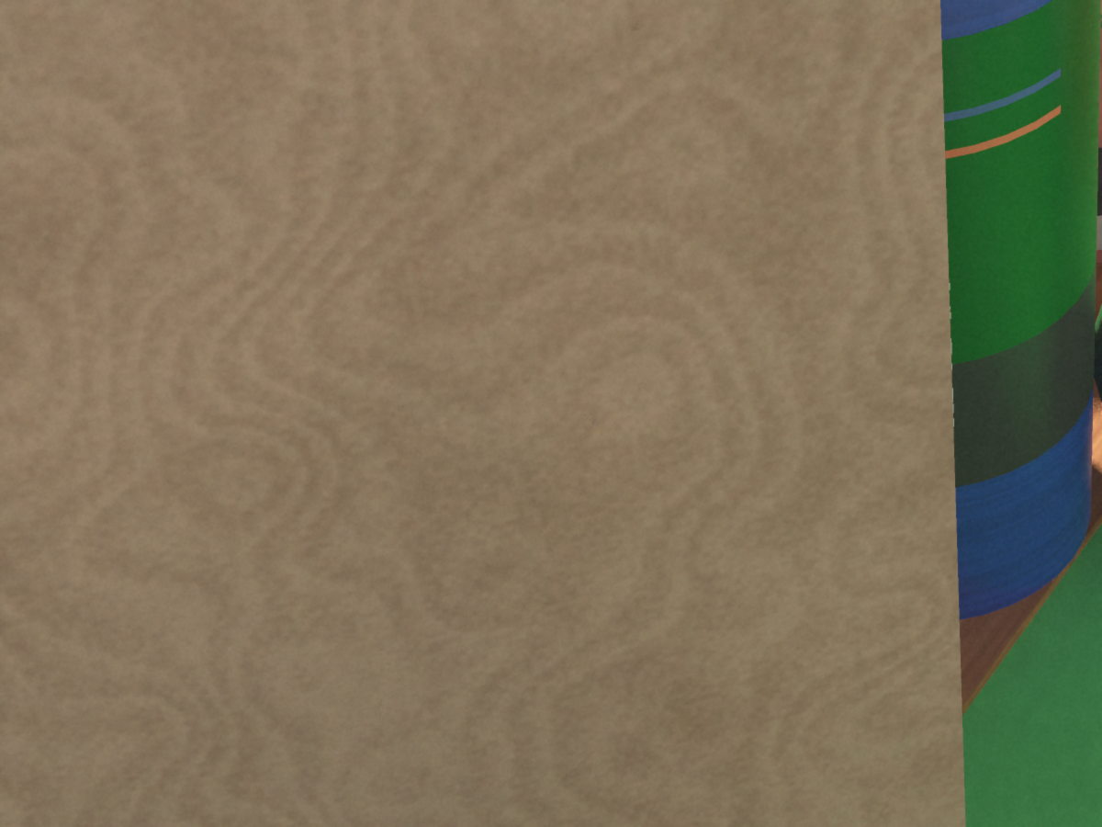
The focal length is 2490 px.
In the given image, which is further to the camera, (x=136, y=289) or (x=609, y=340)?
(x=609, y=340)

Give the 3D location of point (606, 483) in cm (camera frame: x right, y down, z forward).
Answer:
(0.7, 0.9, 32.6)

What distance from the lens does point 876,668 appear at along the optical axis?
36.2 cm

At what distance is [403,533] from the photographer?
32.2 cm

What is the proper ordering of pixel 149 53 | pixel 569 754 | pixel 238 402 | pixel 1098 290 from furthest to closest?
pixel 1098 290 > pixel 569 754 > pixel 238 402 > pixel 149 53

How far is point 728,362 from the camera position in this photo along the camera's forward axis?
1.043ft

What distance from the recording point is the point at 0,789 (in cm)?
33.4

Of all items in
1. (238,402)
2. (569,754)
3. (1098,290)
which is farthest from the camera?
(1098,290)

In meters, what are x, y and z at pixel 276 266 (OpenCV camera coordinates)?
(-0.032, -0.017, 0.291)

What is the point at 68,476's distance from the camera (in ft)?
0.995

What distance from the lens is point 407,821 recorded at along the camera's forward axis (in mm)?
358

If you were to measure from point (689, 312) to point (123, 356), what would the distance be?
70 mm

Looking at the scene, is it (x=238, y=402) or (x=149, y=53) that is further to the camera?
(x=238, y=402)

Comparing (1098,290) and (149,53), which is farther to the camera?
(1098,290)

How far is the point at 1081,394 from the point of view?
523mm

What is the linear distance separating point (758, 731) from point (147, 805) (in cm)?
8.9

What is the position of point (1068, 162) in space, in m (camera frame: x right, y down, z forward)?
(0.099, -0.048, 0.477)

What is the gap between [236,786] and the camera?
0.344 meters

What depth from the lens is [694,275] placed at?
0.307 m

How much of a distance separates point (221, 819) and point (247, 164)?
108 mm

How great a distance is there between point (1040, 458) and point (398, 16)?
0.915ft

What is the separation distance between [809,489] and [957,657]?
0.046m
